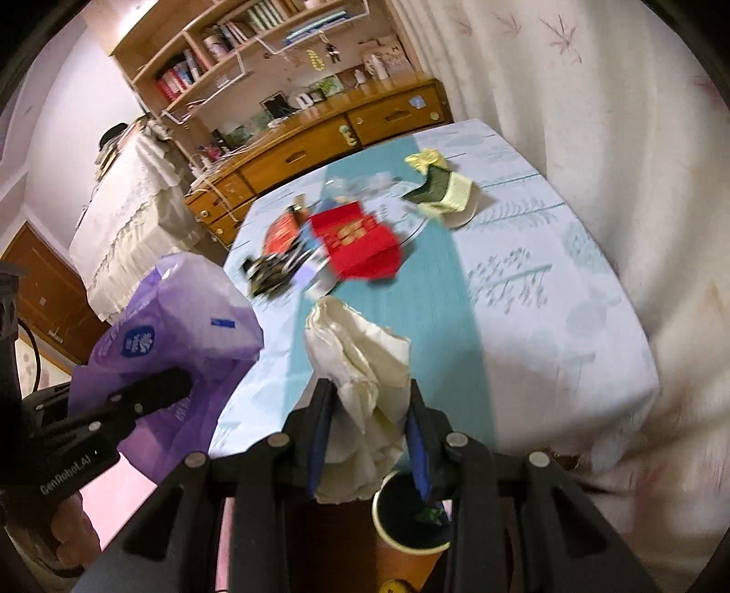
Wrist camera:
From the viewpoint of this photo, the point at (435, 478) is 6.6 cm away.
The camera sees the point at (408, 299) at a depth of 32.5 cm.
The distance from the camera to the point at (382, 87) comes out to 79.7 cm.
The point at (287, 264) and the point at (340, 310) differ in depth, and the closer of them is the point at (340, 310).
